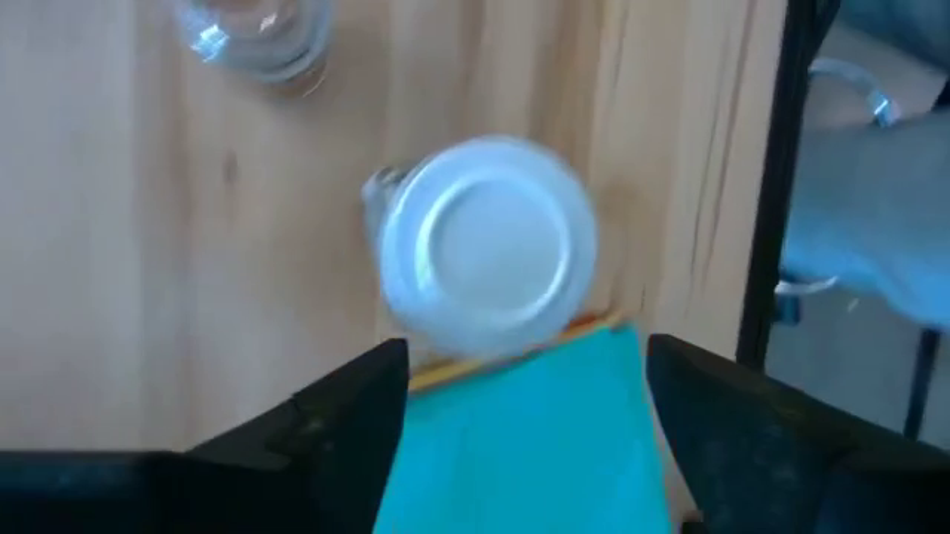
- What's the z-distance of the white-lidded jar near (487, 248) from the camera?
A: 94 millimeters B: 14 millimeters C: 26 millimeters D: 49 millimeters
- A
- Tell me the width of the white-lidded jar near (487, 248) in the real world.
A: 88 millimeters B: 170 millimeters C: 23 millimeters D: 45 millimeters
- D
